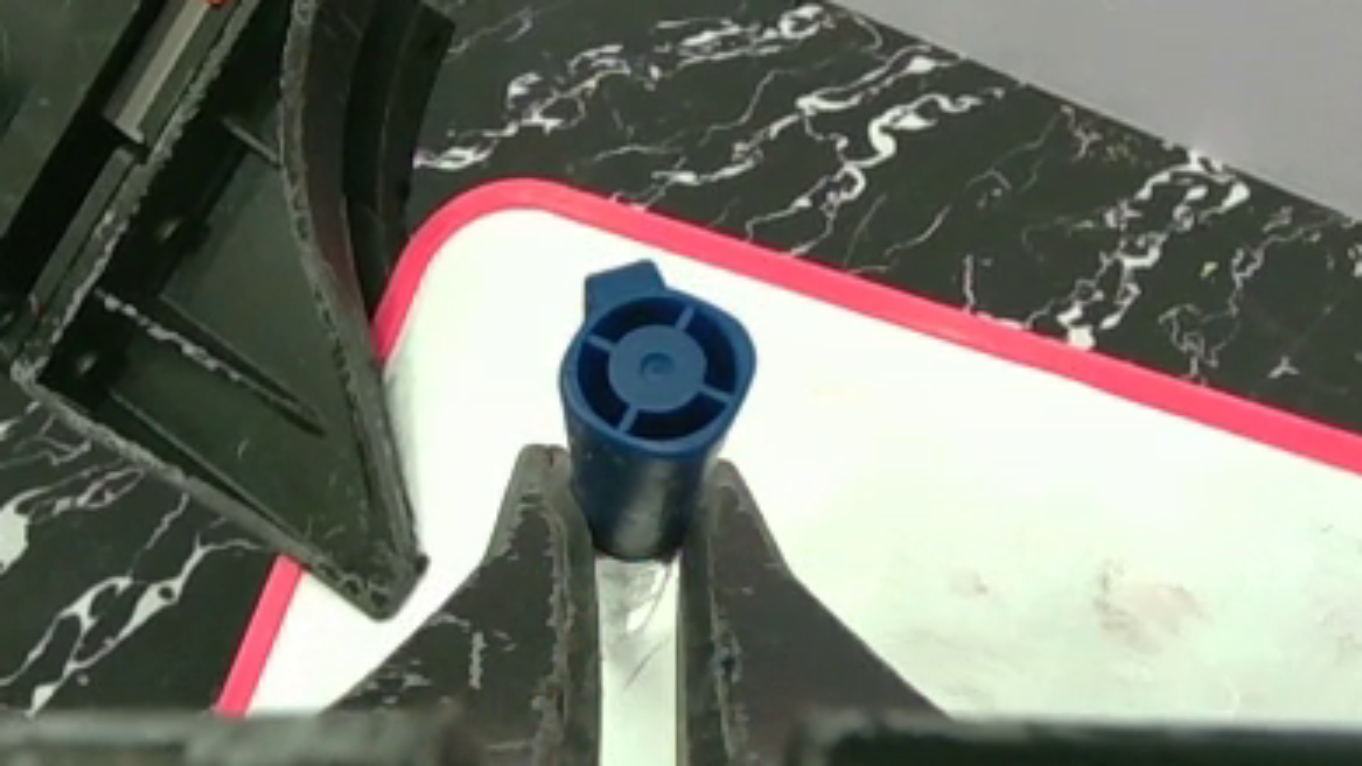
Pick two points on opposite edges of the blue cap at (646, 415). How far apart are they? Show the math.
Real size ≈ 1.1 cm
Endpoints: (560, 378), (717, 447)
Size in pixels = √((717 - 560)² + (447 - 378)²) = 171 px
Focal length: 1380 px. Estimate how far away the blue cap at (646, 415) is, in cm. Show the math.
Depth = focal length · real size / size in pixels = 1380 · 1.1 / 171 = 8.9 cm
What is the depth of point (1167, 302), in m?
0.582
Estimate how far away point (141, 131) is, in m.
0.244
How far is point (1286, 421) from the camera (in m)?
0.223
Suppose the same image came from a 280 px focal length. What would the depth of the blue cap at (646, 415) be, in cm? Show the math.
Depth = focal length · real size / size in pixels = 280 · 1.1 / 171 = 1.8 cm
